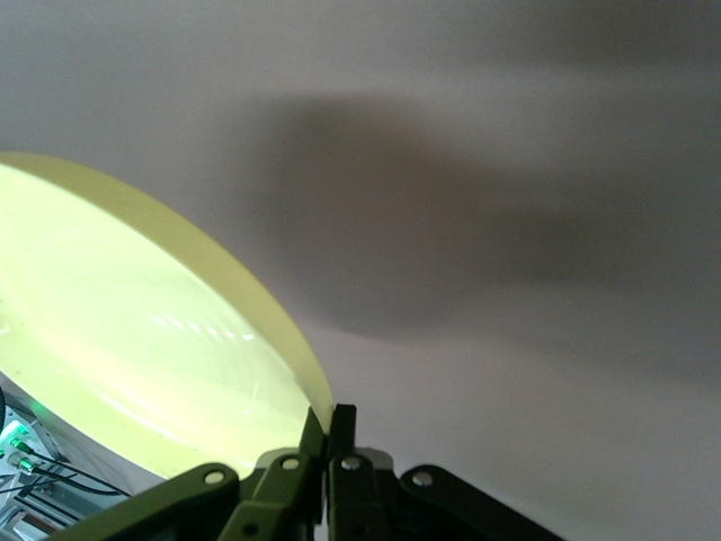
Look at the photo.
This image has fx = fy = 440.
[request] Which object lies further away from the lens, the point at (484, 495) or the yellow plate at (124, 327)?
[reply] Looks like the yellow plate at (124, 327).
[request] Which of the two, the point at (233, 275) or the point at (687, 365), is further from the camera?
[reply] The point at (687, 365).
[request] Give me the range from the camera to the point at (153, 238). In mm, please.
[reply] Around 109mm.
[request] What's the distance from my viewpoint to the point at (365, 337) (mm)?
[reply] 360mm or so.
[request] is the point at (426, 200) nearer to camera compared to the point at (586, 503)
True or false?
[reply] true
